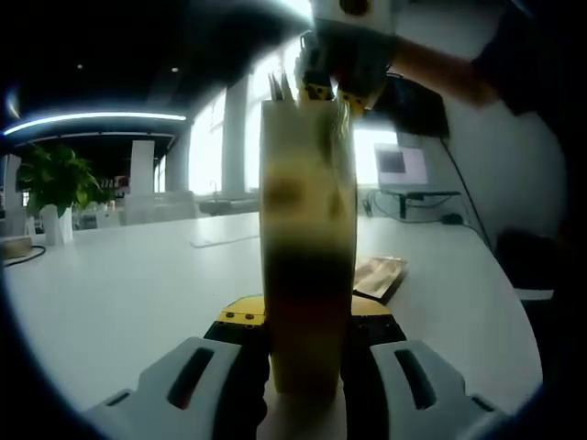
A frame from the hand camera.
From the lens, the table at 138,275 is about 22.3 cm away.
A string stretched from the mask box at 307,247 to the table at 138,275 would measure 31.4 cm.
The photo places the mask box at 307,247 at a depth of 7.0 cm.
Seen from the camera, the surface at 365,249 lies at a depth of 38.7 cm.
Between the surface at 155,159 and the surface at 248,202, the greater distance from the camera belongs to the surface at 155,159.
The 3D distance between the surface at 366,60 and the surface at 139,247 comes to 56.2 cm.
